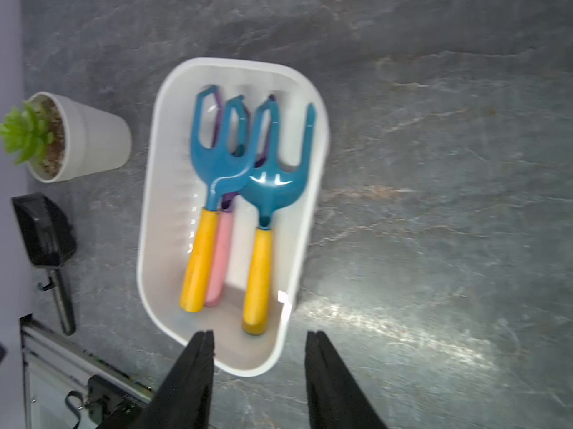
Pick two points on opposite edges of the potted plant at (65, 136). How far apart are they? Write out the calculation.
True size: about 8.8 cm
Edge pixels: (48, 182), (78, 103)
Size in the image = sqrt((78 - 48)^2 + (182 - 103)^2) = 85 px
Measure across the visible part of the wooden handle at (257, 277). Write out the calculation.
True size: about 9.8 cm
Edge pixels: (253, 334), (262, 229)
Size in the image = sqrt((262 - 253)^2 + (334 - 229)^2) = 105 px
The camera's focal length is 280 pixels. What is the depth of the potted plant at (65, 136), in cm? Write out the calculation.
Distance from the camera = focal length * true size / size in the image = 280 * 8.8 / 85 = 29.0 cm
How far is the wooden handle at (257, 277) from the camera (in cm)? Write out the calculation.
Distance from the camera = focal length * true size / size in the image = 280 * 9.8 / 105 = 26.1 cm
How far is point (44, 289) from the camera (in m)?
0.430
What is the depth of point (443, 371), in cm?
23.2
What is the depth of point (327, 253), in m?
0.265
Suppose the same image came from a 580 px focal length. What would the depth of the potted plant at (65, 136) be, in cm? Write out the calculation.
Distance from the camera = focal length * true size / size in the image = 580 * 8.8 / 85 = 60.0 cm
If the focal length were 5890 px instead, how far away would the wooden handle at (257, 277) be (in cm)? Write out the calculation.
Distance from the camera = focal length * true size / size in the image = 5890 * 9.8 / 105 = 549.7 cm
